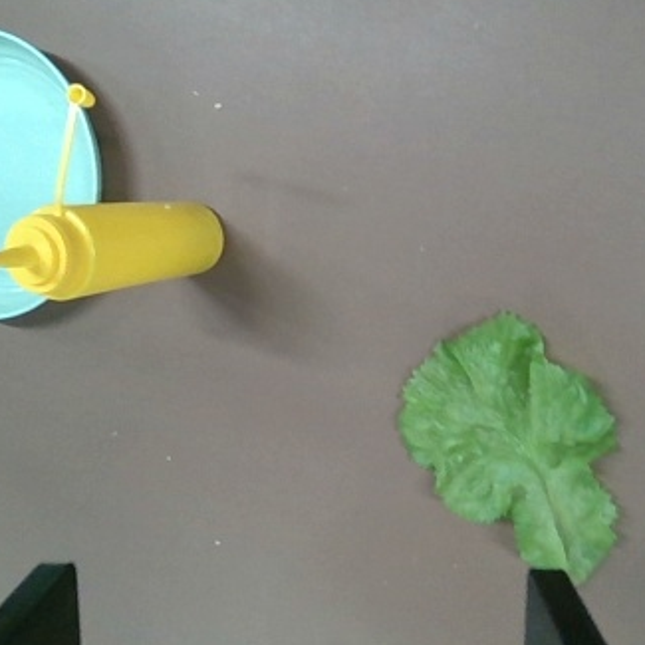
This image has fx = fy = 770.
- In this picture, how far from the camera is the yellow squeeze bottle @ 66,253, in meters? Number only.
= 0.362
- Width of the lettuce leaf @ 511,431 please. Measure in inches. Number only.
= 5.9
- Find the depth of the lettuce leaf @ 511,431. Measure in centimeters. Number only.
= 44.5
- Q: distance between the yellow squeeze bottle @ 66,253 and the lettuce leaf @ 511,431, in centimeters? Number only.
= 26.0
